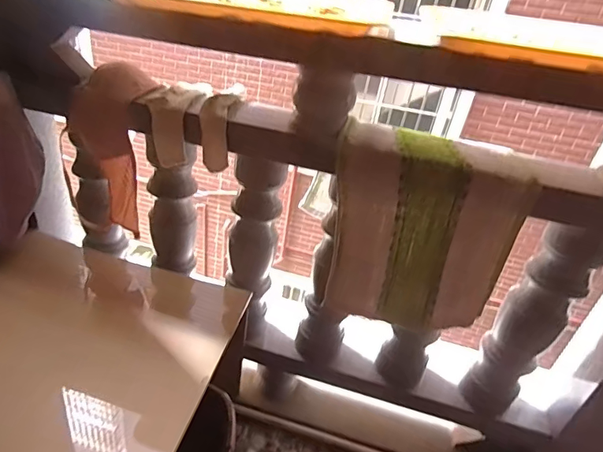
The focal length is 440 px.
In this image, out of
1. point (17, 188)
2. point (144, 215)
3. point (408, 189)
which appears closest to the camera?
point (408, 189)

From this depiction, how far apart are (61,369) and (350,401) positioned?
74.7 centimetres

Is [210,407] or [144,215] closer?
[210,407]

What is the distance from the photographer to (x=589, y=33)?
69.1cm

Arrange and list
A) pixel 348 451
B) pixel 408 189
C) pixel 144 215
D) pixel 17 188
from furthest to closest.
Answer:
pixel 348 451 → pixel 144 215 → pixel 17 188 → pixel 408 189

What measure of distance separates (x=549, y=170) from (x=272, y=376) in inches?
29.95

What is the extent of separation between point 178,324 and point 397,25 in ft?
2.797

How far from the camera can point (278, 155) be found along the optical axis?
0.806 meters

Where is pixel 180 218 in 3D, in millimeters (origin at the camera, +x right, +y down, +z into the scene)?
(-267, -17, 934)

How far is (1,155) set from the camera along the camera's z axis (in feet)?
2.587

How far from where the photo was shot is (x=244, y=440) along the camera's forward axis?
41.47 inches

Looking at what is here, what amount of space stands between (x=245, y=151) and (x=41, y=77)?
0.536 metres

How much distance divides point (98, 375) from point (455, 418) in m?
0.891

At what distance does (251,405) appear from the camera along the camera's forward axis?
113.2cm

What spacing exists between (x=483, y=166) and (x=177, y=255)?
0.643m

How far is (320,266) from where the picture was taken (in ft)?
2.867

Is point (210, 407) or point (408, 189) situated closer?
point (408, 189)

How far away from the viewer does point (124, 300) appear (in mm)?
1117

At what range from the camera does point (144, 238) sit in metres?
1.005

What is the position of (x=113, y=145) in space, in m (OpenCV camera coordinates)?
(-0.386, -0.164, 0.862)

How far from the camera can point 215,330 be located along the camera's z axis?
1139 millimetres

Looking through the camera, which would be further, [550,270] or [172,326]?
[172,326]

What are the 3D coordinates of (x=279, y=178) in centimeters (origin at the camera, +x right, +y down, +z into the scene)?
(-4.6, -9.1, 84.7)
